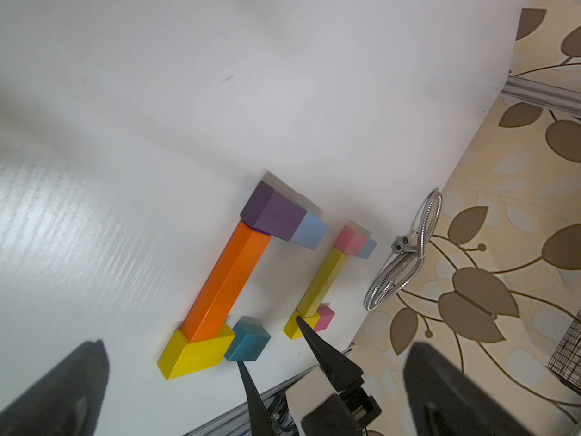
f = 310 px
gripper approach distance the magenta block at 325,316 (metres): 0.25
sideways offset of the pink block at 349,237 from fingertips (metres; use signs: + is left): -0.11
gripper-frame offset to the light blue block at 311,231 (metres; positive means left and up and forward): (-0.05, -0.08, 0.17)
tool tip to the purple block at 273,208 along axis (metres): 0.13
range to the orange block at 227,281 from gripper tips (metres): 0.13
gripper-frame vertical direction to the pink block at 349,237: down
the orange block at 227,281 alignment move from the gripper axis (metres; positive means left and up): (0.02, -0.07)
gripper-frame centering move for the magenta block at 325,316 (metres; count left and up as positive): (-0.10, -0.27)
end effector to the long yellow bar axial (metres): 0.22
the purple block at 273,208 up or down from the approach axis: down
